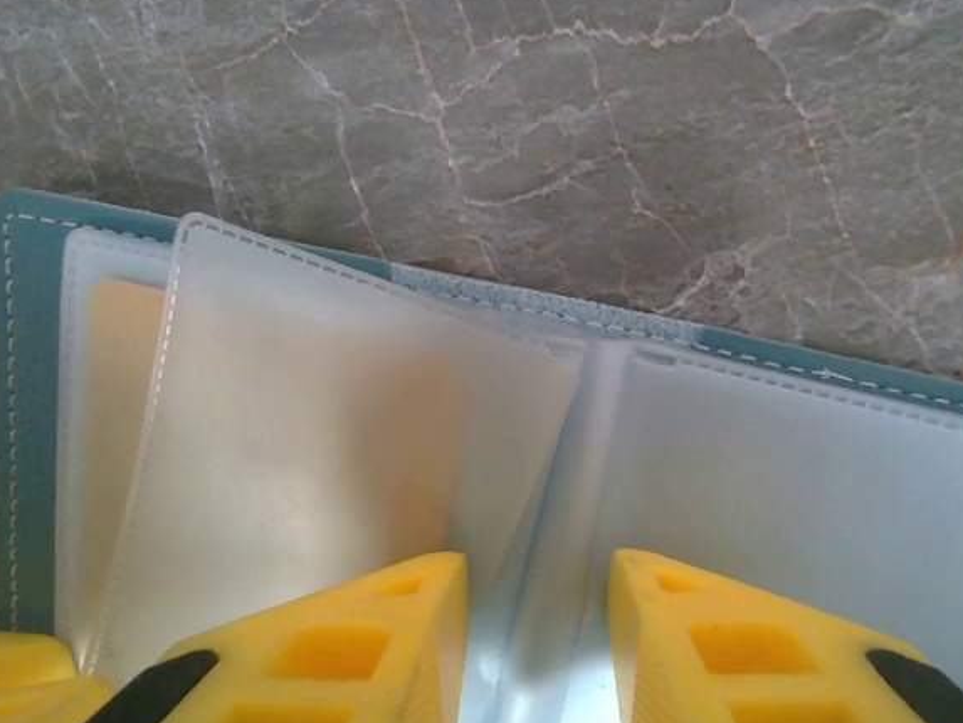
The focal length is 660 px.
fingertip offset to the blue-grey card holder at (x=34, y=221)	Left 7.3 cm, up 4.6 cm and forward 2.3 cm.
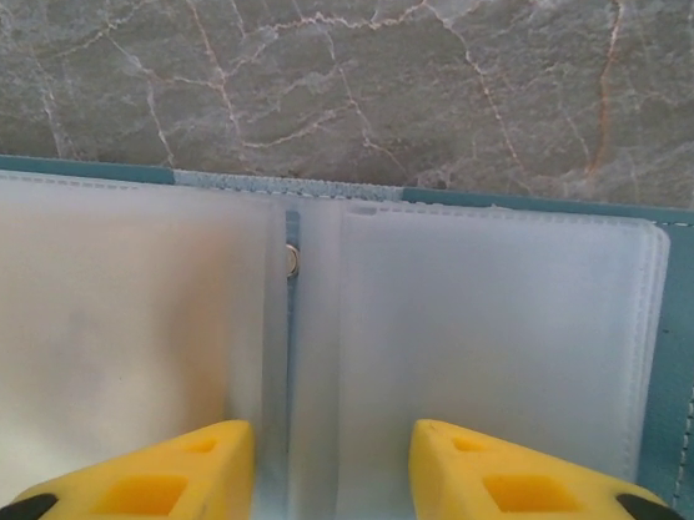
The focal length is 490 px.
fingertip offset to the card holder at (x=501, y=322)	Right 2.8 cm, up 2.6 cm and forward 0.2 cm.
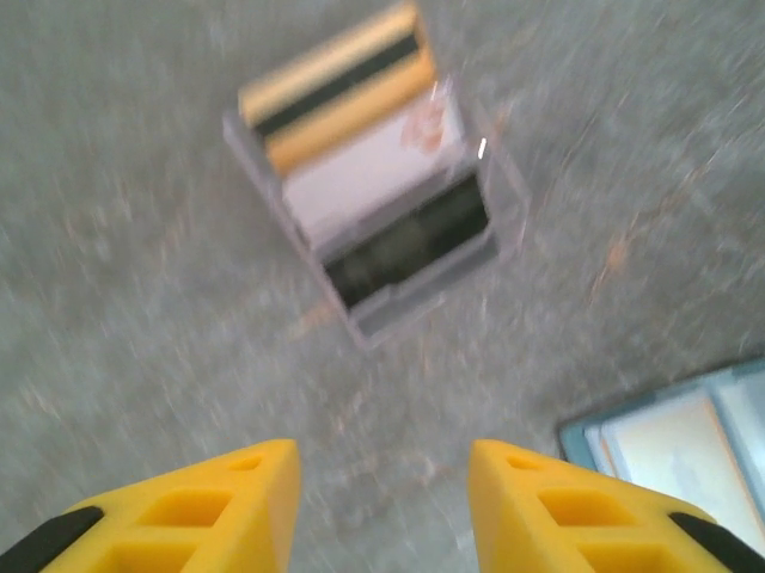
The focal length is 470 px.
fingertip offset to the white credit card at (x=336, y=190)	Left 2.2 cm, up 1.9 cm and forward 14.1 cm.
